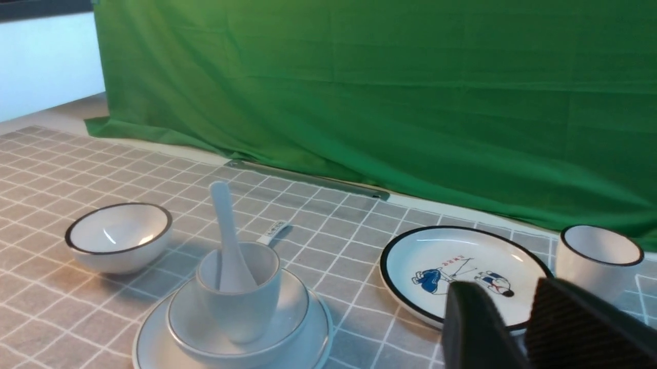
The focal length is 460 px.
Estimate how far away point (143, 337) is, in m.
0.43
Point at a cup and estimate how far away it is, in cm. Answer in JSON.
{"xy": [598, 255], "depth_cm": 49.2}
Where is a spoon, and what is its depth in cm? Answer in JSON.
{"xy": [236, 277], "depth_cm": 42.9}
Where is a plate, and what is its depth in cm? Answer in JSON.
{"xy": [437, 255], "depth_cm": 57.2}
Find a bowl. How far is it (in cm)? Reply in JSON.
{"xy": [117, 239], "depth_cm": 55.7}
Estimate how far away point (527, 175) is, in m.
0.65
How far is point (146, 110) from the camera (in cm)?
89.7
